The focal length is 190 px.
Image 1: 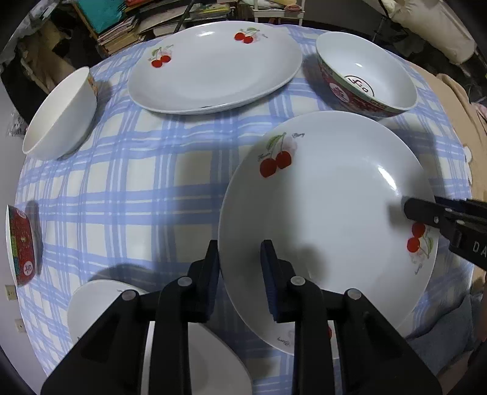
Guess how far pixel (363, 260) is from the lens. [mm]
Roughly 121 millimetres.
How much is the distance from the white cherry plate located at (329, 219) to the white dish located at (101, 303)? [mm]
Roughly 195 millimetres.
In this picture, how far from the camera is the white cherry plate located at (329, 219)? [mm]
Roughly 130 millimetres.
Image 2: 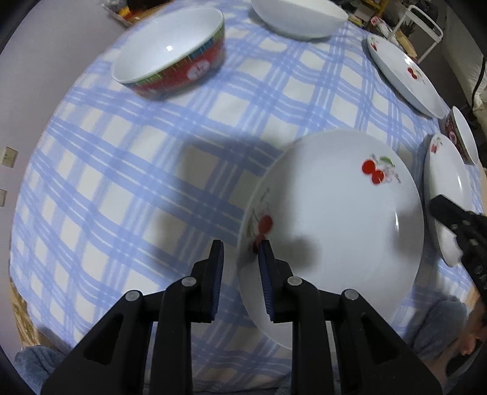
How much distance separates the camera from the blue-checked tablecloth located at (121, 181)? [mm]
Roughly 138 millimetres.
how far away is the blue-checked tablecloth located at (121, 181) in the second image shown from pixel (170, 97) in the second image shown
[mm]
Roughly 91 millimetres.
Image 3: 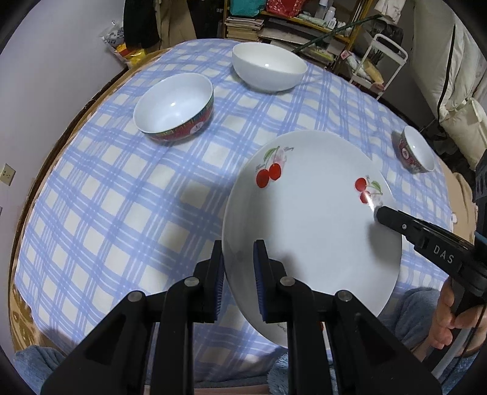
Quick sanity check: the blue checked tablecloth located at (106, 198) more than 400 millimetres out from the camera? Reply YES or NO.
NO.
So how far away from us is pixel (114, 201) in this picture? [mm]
Roughly 200 millimetres.
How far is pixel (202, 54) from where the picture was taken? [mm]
Roughly 332 millimetres.
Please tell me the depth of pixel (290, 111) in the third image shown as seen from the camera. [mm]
Roughly 276 millimetres.
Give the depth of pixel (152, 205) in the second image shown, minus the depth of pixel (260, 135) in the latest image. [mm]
-116 millimetres.
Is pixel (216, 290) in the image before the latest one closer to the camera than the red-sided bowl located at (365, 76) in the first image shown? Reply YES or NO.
YES.
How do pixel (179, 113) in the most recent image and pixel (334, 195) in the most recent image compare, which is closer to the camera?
Pixel (334, 195) in the most recent image.
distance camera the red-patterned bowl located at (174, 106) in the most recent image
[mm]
Roughly 252 millimetres.
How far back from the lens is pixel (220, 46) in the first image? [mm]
Roughly 187 millimetres.
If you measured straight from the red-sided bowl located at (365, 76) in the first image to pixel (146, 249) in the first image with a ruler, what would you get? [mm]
Roughly 288 millimetres.
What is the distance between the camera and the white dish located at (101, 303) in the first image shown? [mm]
Roughly 101 millimetres.
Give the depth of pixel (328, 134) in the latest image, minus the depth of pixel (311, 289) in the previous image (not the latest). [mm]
88 millimetres.
